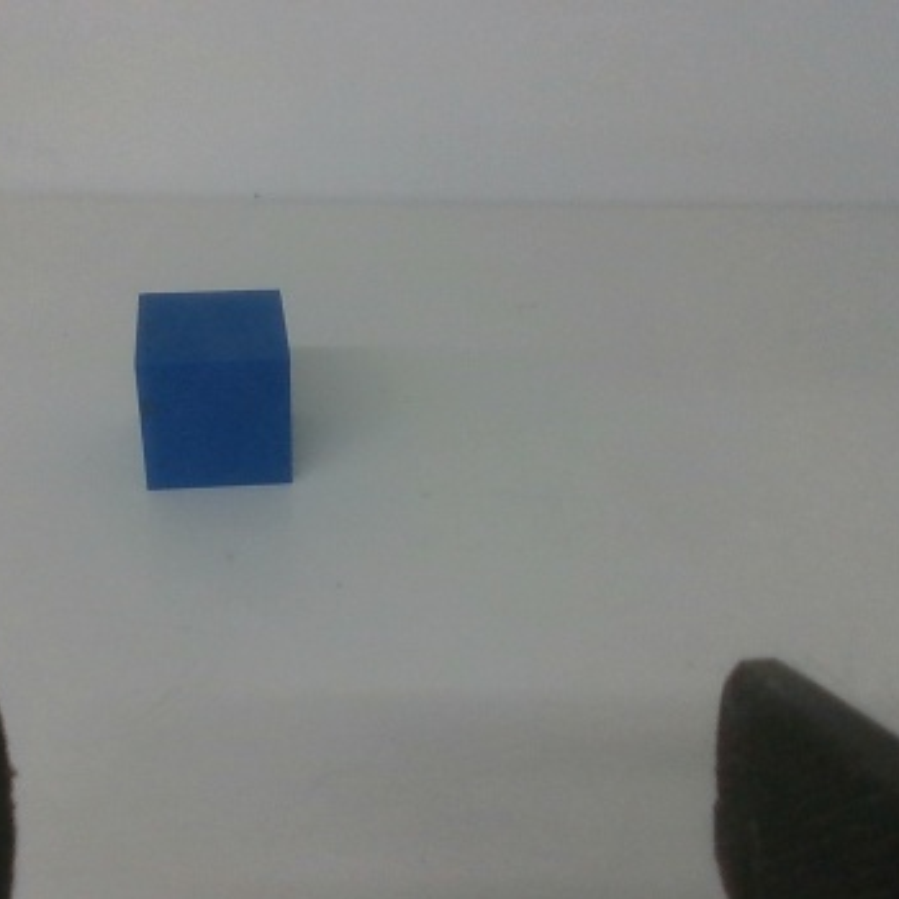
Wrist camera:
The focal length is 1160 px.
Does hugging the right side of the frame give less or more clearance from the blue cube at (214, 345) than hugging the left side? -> more
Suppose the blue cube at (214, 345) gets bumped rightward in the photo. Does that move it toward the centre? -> yes
